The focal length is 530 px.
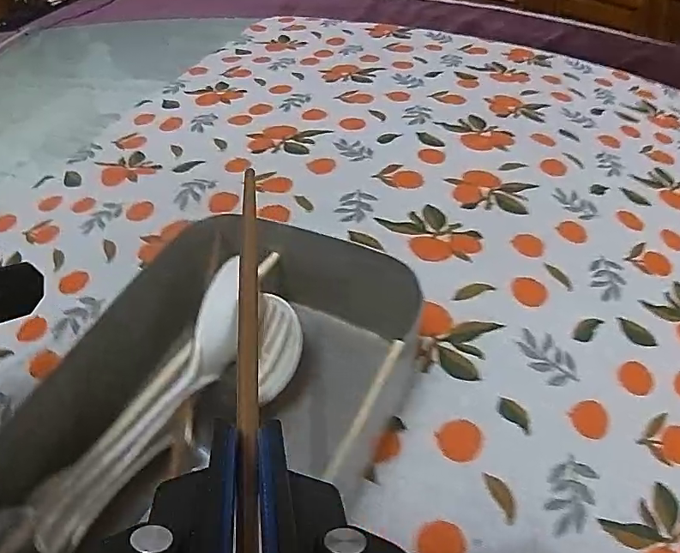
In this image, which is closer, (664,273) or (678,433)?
(678,433)

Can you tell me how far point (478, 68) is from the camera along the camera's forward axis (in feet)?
1.66

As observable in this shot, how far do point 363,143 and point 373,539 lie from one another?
35.1 cm

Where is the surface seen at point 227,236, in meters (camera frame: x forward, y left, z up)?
(0.256, 0.055, 0.020)

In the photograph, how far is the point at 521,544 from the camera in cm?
18.7

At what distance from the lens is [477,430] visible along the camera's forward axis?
0.23 metres

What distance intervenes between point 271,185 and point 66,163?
0.640 ft

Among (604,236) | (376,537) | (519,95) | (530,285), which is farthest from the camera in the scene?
(519,95)

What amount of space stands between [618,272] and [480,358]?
4.69 inches

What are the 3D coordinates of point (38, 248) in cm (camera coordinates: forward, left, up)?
(32.9, 21.1, 2.3)

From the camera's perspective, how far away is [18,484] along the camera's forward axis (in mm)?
177

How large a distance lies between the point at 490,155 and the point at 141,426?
31.2 centimetres

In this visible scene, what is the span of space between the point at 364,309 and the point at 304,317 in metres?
0.04

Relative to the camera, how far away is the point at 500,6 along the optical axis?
1.03m

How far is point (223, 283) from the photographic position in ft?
0.71

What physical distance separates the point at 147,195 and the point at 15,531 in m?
0.26

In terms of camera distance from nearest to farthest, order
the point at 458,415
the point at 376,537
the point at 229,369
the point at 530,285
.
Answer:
1. the point at 376,537
2. the point at 229,369
3. the point at 458,415
4. the point at 530,285

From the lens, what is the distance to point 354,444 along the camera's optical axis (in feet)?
0.71

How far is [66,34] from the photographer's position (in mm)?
749

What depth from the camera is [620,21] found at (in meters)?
0.95

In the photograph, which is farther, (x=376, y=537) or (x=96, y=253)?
(x=96, y=253)

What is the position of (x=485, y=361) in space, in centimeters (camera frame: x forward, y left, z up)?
(25.3, -7.3, -4.1)

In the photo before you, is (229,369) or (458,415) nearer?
(229,369)
